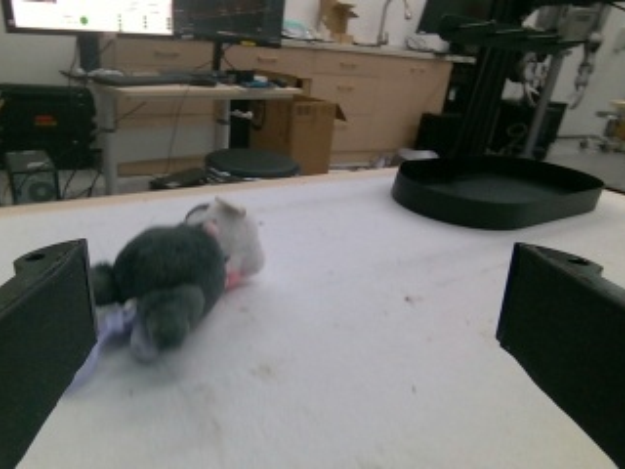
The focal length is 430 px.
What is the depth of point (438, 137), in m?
3.234
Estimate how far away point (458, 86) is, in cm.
341.4
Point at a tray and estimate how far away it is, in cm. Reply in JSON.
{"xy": [508, 190], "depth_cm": 56.0}
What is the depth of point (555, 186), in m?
0.579
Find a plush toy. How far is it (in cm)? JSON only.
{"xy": [186, 260], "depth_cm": 22.4}
